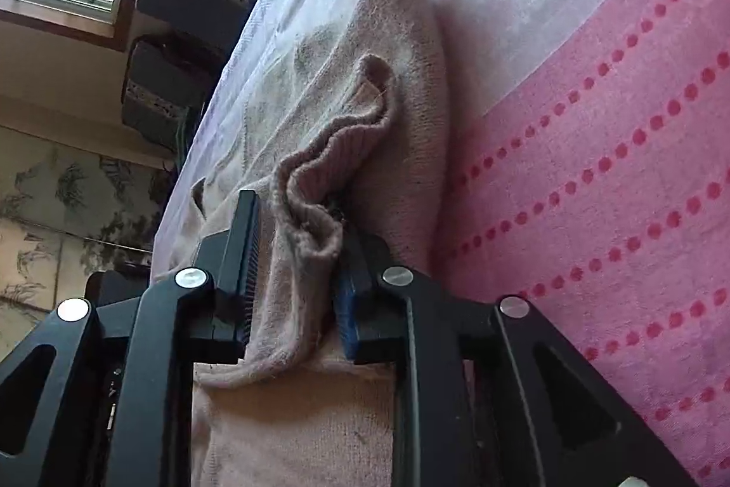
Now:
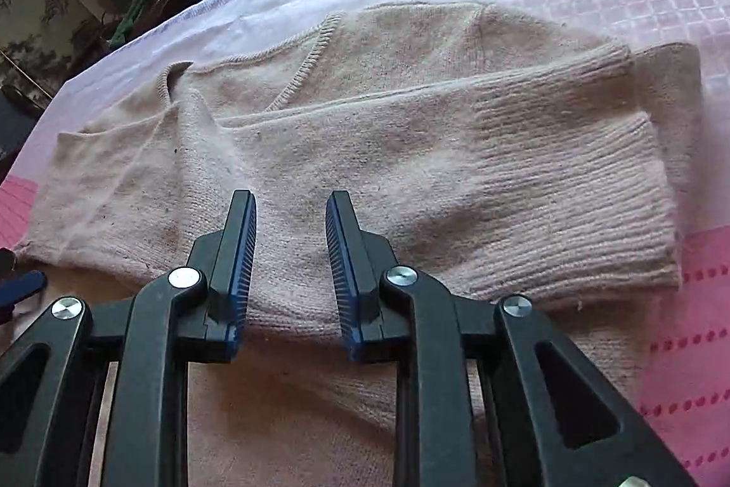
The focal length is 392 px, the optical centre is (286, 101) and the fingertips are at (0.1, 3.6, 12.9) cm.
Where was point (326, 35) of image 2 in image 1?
[244, 118]
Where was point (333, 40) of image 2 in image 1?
[248, 119]
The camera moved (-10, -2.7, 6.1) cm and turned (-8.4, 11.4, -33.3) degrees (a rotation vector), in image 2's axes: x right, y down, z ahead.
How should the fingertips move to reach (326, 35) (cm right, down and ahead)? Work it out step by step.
Same point in image 1: (244, 118)
Lens distortion: small
Corrected for the turn = (244, 118) rotated by (8.4, -11.4, 33.3) degrees = (180, 13)
Parallax in x = 180 - 326 = -146 px
Pixels from centre = 180 - 286 = -106 px
Depth = (focal length · move right - pixels from centre · move ahead) / parallax = (392 · (-10) - (-106) · 6.1) / (-146) = (-3920 - (-646.6)) / (-146) = -3273.4 / (-146) = 22.4 cm
Right of the camera = (x - centre x) · depth / focal length = (326 - 286) · 22.4 / 392 = 2.3 cm
Down from the camera = (y - centre y) · depth / focal length = (35 - 101) · 22.4 / 392 = -3.8 cm
Offset = (right, down, depth) - fingertips = (2.3, -3.8, 22.4) - (0.1, 3.6, 12.9) = (2.2, -7.4, 9.5) cm
Between the fingers? no
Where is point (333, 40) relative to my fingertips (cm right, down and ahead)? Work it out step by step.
Same point in image 1: (248, 119)
Lens distortion: small
Corrected for the turn = (248, 119) rotated by (8.4, -11.4, 33.3) degrees = (183, 16)
Parallax in x = 183 - 333 = -150 px
Pixels from centre = 183 - 286 = -103 px
Depth = (focal length · move right - pixels from centre · move ahead) / parallax = (392 · (-10) - (-103) · 6.1) / (-150) = (-3920 - (-628.3)) / (-150) = -3291.7 / (-150) = 21.9 cm
Right of the camera = (x - centre x) · depth / focal length = (333 - 286) · 21.9 / 392 = 2.6 cm
Down from the camera = (y - centre y) · depth / focal length = (40 - 101) · 21.9 / 392 = -3.4 cm
Offset = (right, down, depth) - fingertips = (2.6, -3.4, 21.9) - (0.1, 3.6, 12.9) = (2.5, -7.0, 9.0) cm
Between the fingers? no
